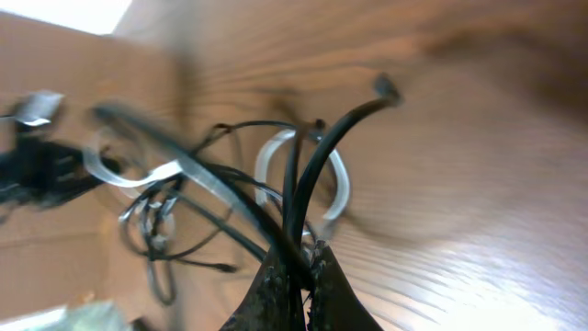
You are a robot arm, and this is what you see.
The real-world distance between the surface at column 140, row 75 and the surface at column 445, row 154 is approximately 63.4 centimeters.
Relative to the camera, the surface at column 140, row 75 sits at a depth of 62.5 centimeters.
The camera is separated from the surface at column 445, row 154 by 17.8 centimeters.
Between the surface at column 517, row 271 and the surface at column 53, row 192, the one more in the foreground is the surface at column 517, row 271.
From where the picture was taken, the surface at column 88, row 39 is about 87.4 centimeters away.
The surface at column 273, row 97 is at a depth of 29.6 centimeters.
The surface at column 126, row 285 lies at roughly 72.9 centimeters from the camera.
